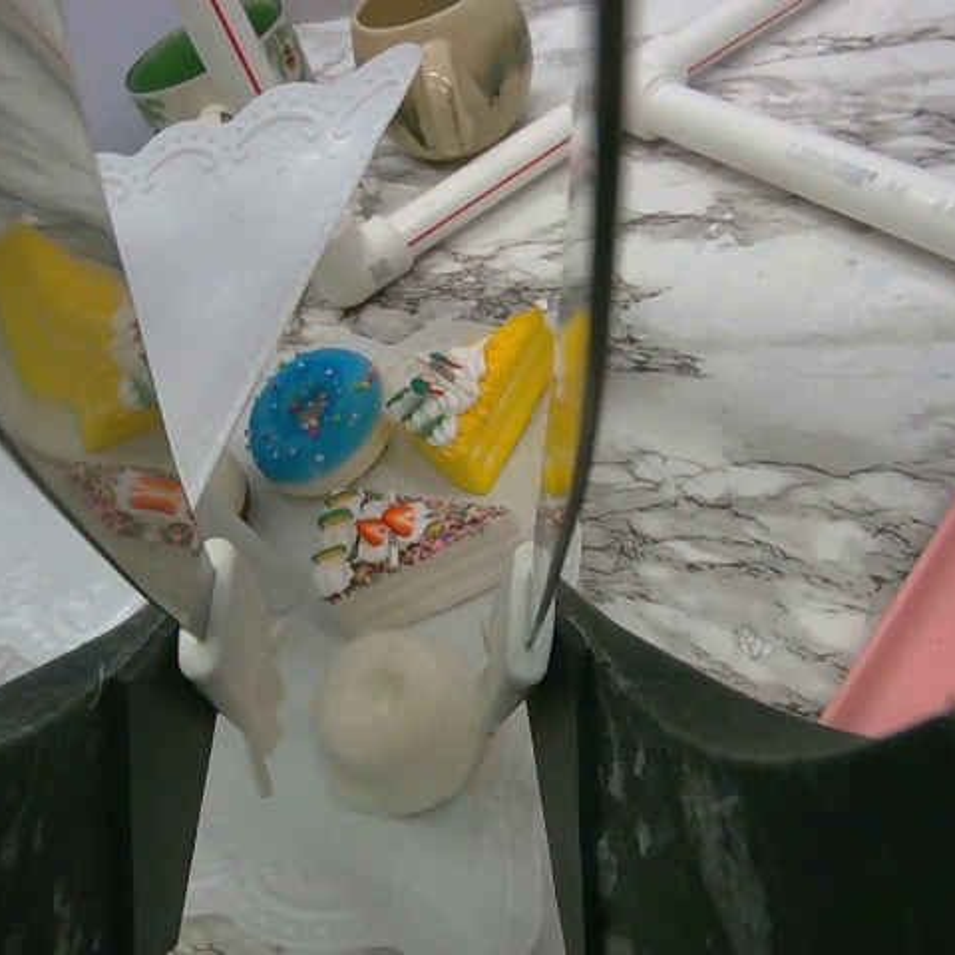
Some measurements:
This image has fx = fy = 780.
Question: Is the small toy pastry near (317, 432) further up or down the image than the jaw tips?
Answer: up

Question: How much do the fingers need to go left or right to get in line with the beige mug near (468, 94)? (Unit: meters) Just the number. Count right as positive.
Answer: 0.040

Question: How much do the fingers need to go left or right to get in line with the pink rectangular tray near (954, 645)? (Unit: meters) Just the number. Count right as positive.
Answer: 0.158

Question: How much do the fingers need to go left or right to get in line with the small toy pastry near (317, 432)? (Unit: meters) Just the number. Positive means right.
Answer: -0.031

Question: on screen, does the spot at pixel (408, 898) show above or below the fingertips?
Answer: below

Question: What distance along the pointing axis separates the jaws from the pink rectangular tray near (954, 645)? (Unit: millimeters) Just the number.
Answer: 23

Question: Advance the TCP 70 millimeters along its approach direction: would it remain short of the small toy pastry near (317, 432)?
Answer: yes

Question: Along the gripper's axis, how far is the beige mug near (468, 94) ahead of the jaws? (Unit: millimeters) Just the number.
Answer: 354

